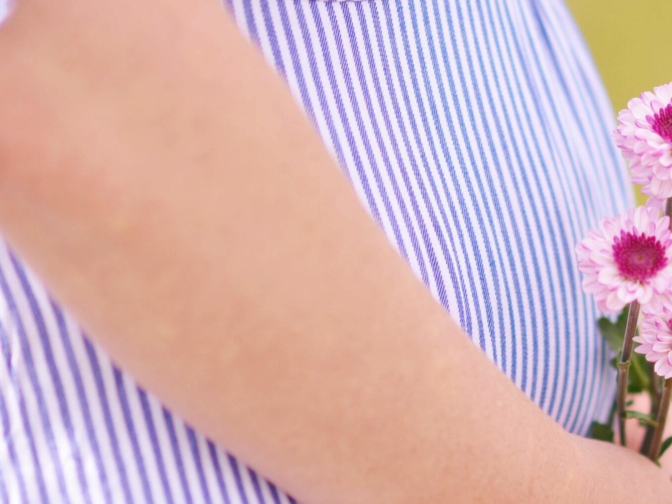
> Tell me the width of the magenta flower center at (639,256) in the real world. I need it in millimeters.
19mm
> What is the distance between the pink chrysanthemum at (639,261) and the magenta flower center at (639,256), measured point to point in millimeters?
2mm
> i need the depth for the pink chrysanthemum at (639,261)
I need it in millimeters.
420mm
